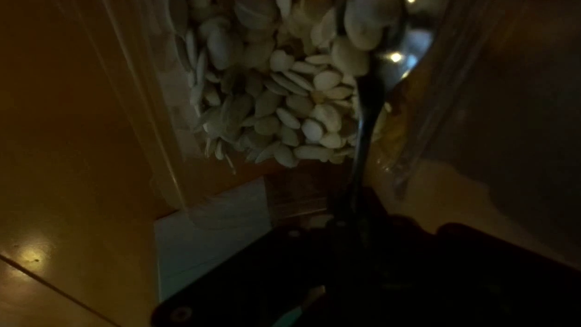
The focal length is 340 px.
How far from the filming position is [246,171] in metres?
0.281

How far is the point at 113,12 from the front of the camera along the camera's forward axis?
156mm

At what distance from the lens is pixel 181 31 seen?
0.142m

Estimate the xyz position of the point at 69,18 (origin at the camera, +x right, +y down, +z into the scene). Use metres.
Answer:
(-0.099, -0.065, 0.153)

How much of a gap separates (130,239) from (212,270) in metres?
0.257

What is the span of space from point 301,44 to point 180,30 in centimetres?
5.3

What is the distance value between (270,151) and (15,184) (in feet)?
0.564

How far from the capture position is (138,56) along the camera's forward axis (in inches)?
6.93

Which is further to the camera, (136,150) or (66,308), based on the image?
(66,308)

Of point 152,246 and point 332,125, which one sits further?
point 152,246

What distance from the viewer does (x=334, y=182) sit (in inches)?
11.67

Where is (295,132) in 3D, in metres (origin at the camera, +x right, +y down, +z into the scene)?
(0.003, -0.018, 0.196)

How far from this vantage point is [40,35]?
0.155 m

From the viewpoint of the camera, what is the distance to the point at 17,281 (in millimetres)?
326

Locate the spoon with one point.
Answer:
(370,95)

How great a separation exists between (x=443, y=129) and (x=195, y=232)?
204 millimetres

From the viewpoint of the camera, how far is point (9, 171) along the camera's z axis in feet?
0.705

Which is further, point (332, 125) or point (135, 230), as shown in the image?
point (135, 230)
